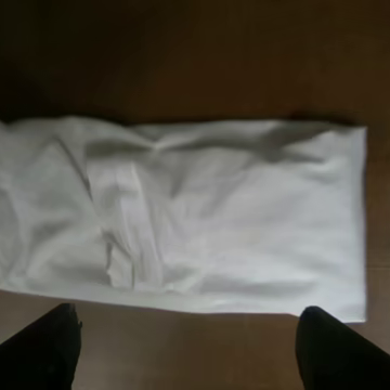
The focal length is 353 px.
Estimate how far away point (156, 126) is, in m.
0.325
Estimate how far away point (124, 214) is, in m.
0.341
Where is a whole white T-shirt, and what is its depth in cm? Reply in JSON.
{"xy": [153, 221], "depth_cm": 33.2}
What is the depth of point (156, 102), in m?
0.324
